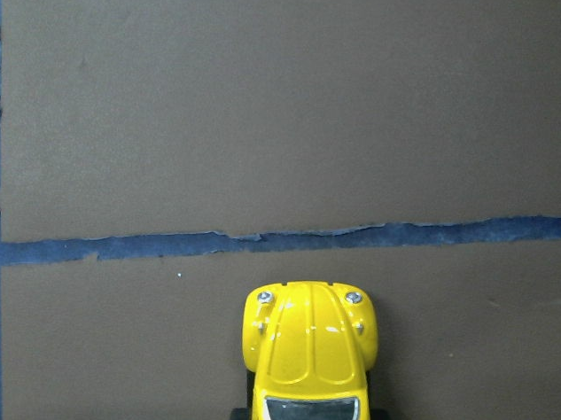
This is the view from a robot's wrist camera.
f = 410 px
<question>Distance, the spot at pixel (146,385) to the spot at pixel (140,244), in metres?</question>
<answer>0.057 metres</answer>
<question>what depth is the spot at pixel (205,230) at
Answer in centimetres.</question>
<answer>16.8 centimetres</answer>
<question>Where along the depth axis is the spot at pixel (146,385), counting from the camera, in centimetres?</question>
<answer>16.4 centimetres</answer>
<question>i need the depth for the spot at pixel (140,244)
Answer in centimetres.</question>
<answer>16.9 centimetres</answer>
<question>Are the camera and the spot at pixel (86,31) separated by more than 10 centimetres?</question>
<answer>yes</answer>
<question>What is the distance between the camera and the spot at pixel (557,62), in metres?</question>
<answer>0.165 metres</answer>
